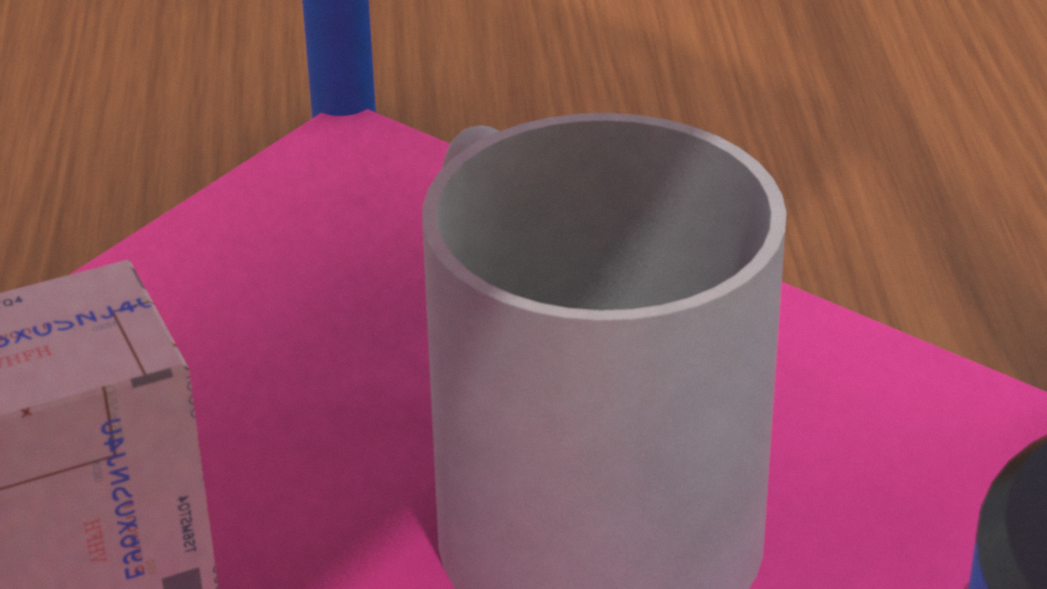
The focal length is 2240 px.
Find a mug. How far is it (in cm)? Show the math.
Pixel: (602, 395)
Endpoints: (428, 350), (776, 350)
Apparent size = 776 - 428 = 348 px
Actual size ≈ 7.1 cm
Depth = focal length · actual size / apparent size = 2240 · 7.1 / 348 = 45.7 cm
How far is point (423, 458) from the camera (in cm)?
52.5
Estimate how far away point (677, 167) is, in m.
0.48
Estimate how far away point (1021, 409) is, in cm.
53.6
